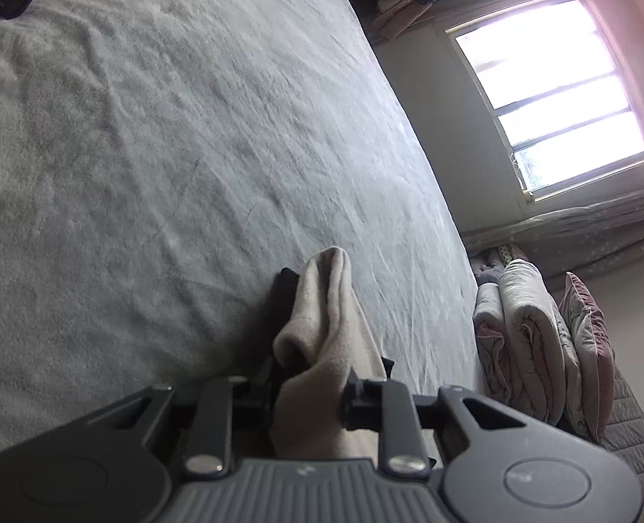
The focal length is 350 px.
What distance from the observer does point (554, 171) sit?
7.127ft

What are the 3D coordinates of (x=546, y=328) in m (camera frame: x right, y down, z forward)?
(0.703, 0.197, 0.898)

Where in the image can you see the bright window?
(550,94)

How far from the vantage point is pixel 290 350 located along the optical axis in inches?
5.61

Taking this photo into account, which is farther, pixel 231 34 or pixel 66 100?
pixel 231 34

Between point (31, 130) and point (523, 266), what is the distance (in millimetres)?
1540

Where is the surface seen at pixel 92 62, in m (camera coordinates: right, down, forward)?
(-0.126, -0.115, 0.138)

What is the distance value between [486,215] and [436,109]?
85.2 centimetres

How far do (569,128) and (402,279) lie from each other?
257.9 centimetres

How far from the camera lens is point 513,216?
2257 mm

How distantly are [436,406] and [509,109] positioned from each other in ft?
8.948

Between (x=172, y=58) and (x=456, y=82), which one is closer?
(x=172, y=58)

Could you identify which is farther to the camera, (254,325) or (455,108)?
(455,108)

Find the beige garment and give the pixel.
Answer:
(333, 326)

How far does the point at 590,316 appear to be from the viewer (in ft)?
3.316

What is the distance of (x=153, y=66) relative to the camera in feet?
0.602

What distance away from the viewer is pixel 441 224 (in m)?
1.038

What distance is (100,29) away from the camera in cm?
14.6

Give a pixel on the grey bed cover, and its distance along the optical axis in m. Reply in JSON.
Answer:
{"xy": [147, 164], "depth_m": 0.162}

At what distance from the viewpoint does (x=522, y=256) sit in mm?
2003
